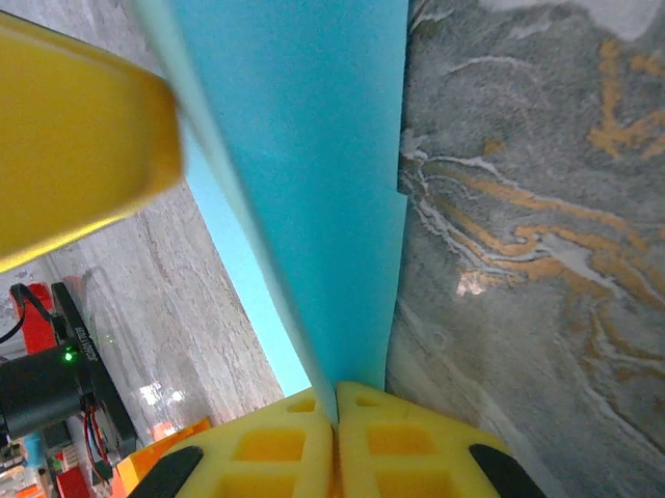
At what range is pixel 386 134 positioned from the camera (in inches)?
2.72

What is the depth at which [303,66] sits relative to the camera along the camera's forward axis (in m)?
0.07

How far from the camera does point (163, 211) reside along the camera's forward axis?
0.518 feet

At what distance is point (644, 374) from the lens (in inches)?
1.98

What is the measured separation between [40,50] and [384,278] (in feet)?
0.20

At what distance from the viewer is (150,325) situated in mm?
204

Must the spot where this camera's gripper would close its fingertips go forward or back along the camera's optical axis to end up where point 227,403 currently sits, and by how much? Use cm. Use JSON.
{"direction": "forward", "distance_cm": 5.8}

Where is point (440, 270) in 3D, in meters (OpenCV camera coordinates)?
(0.018, 0.004, 0.070)

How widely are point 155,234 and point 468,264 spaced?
0.470ft

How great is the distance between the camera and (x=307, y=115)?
0.07m

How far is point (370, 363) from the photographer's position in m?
0.08

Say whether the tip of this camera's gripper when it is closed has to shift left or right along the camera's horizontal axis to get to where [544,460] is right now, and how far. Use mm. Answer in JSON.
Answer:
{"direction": "right", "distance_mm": 32}

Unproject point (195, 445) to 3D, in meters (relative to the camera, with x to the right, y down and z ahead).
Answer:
(-0.022, 0.031, 0.065)

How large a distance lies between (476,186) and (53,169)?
0.06 m

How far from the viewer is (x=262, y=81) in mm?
68

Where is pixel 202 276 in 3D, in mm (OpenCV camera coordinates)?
(-47, 10, 144)

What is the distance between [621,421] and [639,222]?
27mm

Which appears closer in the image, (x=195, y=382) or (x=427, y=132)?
(x=427, y=132)

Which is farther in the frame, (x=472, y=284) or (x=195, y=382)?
(x=195, y=382)

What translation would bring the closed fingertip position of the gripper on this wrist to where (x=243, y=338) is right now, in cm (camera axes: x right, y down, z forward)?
(-3.0, -0.7, 3.6)

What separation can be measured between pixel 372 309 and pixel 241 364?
7.3cm

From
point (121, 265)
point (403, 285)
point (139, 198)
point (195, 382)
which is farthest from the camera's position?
point (121, 265)

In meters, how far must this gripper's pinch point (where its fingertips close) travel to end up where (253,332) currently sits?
0.04

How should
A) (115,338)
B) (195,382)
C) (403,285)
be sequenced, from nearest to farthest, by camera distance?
(403,285) < (195,382) < (115,338)

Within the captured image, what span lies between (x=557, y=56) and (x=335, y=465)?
0.216 ft

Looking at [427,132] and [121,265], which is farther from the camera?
[121,265]

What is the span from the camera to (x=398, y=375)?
82 millimetres
